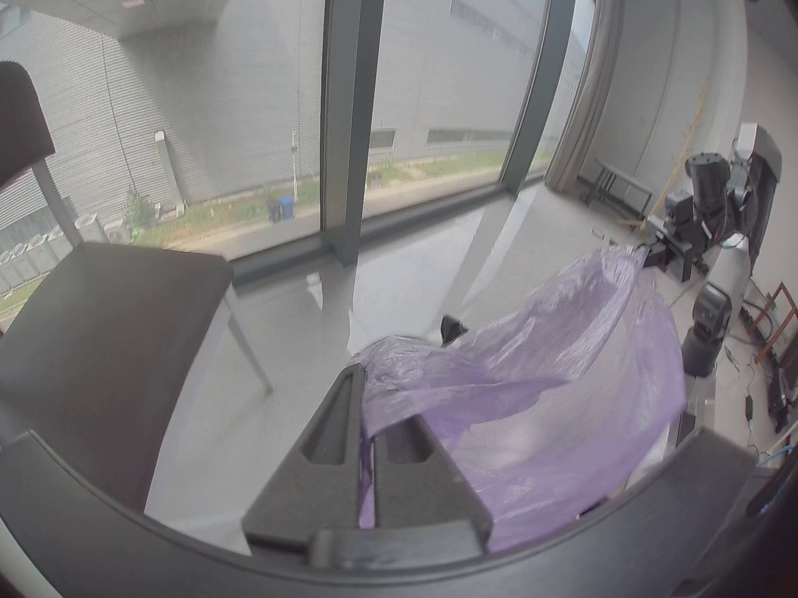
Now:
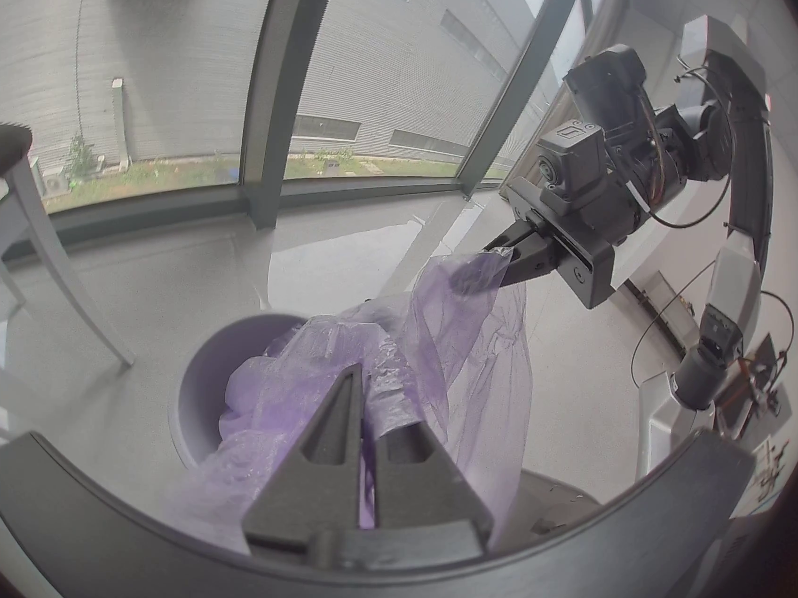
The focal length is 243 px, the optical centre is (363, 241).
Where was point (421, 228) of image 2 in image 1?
[476, 236]
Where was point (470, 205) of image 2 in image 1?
[518, 204]
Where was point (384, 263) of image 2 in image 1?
[451, 277]
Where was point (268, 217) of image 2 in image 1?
[351, 255]
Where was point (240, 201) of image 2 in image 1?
[324, 247]
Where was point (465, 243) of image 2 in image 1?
[519, 243]
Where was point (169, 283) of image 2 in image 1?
[290, 320]
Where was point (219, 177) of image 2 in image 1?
[306, 229]
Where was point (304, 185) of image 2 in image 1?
[374, 221]
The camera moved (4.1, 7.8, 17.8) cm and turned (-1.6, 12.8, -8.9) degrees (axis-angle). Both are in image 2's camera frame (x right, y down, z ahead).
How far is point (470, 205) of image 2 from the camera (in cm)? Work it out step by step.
In image 1: (518, 204)
Lens distortion: too large to triangulate
Estimated depth: about 151.4 cm
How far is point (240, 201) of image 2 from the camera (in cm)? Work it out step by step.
In image 1: (324, 247)
Lens distortion: too large to triangulate
Estimated depth: about 69.5 cm
